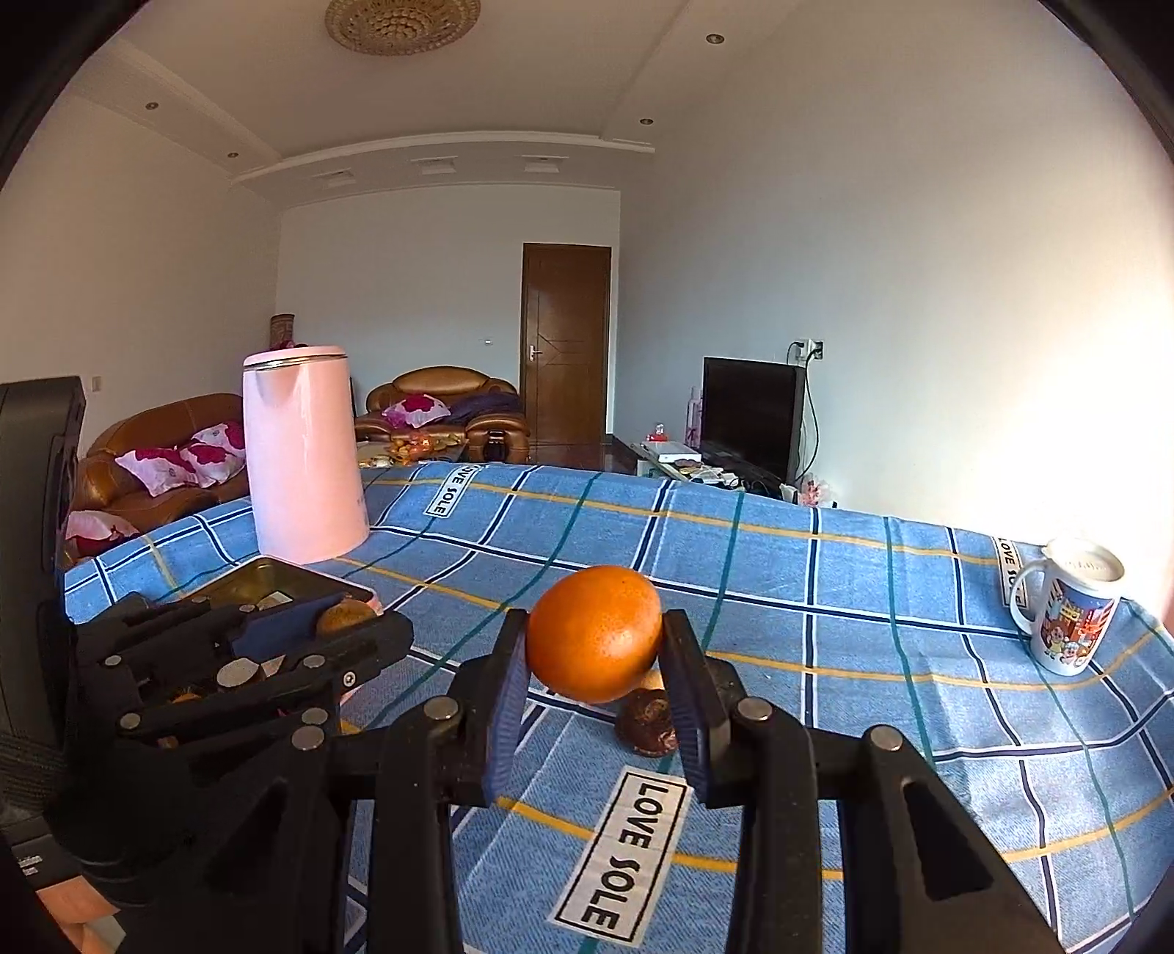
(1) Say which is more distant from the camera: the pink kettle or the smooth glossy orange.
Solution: the pink kettle
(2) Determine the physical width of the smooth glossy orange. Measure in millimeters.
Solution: approx. 33 mm
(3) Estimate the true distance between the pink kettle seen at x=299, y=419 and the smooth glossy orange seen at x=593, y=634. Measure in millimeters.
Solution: approx. 396 mm
